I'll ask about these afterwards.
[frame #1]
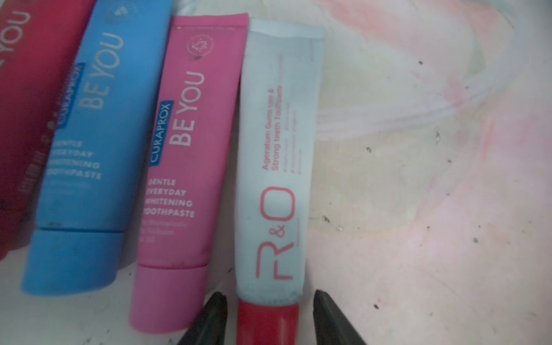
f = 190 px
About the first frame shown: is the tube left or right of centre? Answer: left
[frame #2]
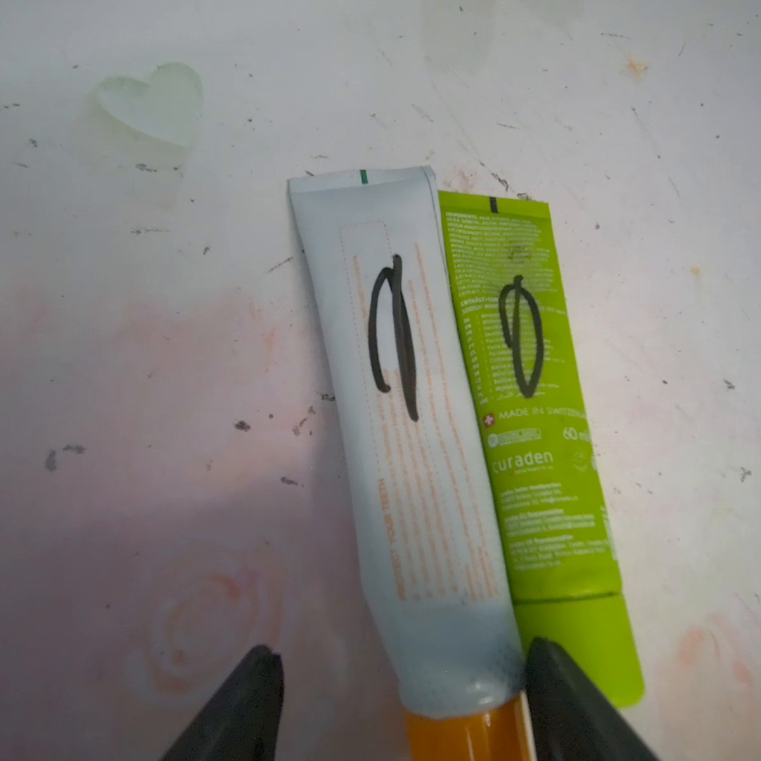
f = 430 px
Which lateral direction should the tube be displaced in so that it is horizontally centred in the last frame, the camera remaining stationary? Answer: left
